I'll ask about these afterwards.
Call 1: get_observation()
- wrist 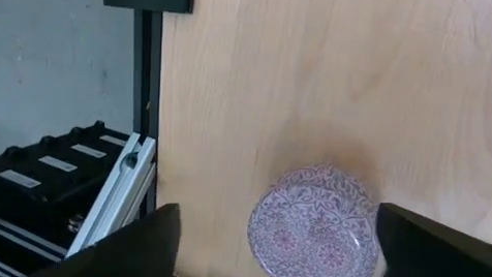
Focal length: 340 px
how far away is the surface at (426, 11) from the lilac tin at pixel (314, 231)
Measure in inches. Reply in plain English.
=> Looks like 4.1 in.
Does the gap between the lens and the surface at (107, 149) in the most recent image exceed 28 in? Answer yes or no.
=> no
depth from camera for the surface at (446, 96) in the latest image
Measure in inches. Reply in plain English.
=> Somewhere near 5.8 in.
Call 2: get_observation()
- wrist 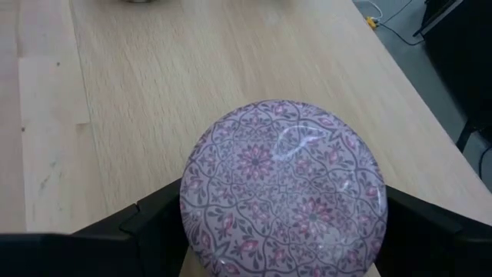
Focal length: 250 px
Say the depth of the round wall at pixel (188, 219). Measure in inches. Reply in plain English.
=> The depth is 3.0 in.
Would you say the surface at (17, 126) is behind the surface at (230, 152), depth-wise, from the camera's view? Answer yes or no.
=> yes
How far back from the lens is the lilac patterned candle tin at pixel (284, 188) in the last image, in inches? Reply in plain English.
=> It's about 3.0 in away.
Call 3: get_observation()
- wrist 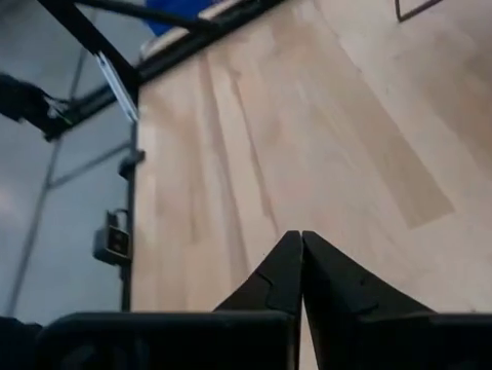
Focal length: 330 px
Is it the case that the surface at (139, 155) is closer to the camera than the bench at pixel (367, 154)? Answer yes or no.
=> no
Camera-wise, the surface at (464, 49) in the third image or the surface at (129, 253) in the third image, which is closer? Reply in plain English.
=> The surface at (464, 49) in the third image is in front.
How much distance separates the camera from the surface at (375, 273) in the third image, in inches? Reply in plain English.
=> 13.0 in, roughly.
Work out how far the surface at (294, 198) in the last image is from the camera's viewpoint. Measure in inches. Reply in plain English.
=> Looks like 16.8 in.
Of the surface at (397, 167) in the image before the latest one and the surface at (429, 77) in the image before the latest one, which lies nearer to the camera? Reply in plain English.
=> That would be the surface at (397, 167) in the image before the latest one.
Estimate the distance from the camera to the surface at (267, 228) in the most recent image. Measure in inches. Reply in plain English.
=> 16.6 in from the camera.
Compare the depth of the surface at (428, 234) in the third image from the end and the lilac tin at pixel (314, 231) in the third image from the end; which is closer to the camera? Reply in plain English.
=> The surface at (428, 234) in the third image from the end is the nearer one.
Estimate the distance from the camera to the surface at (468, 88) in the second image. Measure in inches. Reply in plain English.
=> I'd estimate 65.4 in.
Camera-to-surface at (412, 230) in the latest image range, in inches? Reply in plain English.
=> 13.1 in or so.
